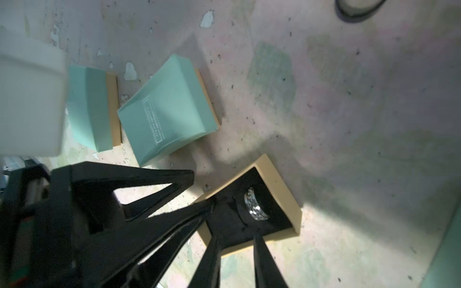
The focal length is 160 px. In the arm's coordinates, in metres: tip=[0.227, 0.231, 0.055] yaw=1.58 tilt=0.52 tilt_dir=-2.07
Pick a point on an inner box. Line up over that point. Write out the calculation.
Inner box: at (231, 222)
Going straight down, the gripper lands at: (249, 217)
Gap right in the image: about -0.014 m
Gap up in the image: about -0.008 m
Image right, in the arm's axes = (cos(yaw), sin(yaw)) = (cos(1.58), sin(1.58)) = (-0.009, 1.000)
Image up, in the arm's axes = (-sin(yaw), cos(yaw)) = (-1.000, -0.009)
Move = gap right * image right + gap up * image up = -0.014 * (-0.009, 1.000) + (-0.008) * (-1.000, -0.009) = (0.008, -0.014) m
Goal = tip + move = (0.227, 0.231) + (0.008, -0.014) = (0.235, 0.217) m
Distance to move = sqrt(0.008^2 + (-0.014)^2) = 0.016 m
Lined up before the move (within 0.02 m)? 0.016 < 0.02, so yes
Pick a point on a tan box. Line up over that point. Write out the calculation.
Tan box: at (293, 216)
Going straight down, the gripper lands at: (249, 217)
Gap right in the image: about 0.030 m
Gap up in the image: about 0.011 m
Image right, in the arm's axes = (cos(yaw), sin(yaw)) = (cos(1.58), sin(1.58)) = (-0.009, 1.000)
Image up, in the arm's axes = (-sin(yaw), cos(yaw)) = (-1.000, -0.009)
Move = gap right * image right + gap up * image up = 0.030 * (-0.009, 1.000) + 0.011 * (-1.000, -0.009) = (-0.011, 0.030) m
Goal = tip + move = (0.227, 0.231) + (-0.011, 0.030) = (0.216, 0.261) m
Distance to move = sqrt((-0.011)^2 + 0.030^2) = 0.032 m
Lined up before the move (within 0.02 m)? 0.032 >= 0.02, so no
